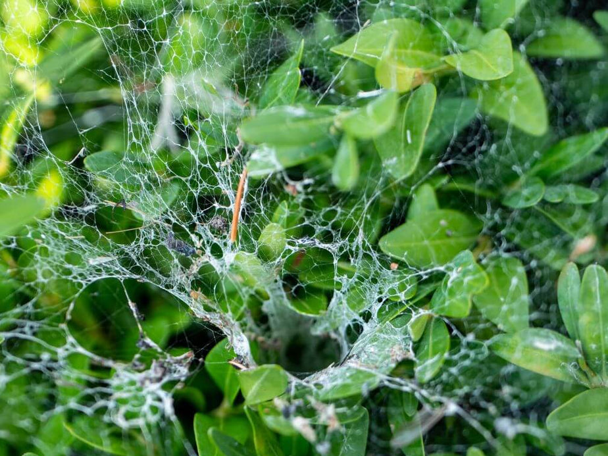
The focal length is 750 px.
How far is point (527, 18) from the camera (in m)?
0.192
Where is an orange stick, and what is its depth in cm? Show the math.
Pixel: (237, 206)
Opposite edges: (231, 242), (244, 167)
Apparent size = √((244 - 231)² + (242 - 167)²) = 76 px
True size ≈ 1.6 cm
Depth = focal length × true size / apparent size = 750 × 1.6 / 76 = 15.8 cm
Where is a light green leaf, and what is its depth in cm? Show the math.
Pixel: (404, 49)
Opposite edges: (333, 47), (437, 45)
Apparent size = √((437 - 333)² + (47 - 45)²) = 104 px
True size ≈ 2.2 cm
Depth = focal length × true size / apparent size = 750 × 2.2 / 104 = 15.9 cm
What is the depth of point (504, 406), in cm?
17.6
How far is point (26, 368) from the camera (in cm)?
18.7
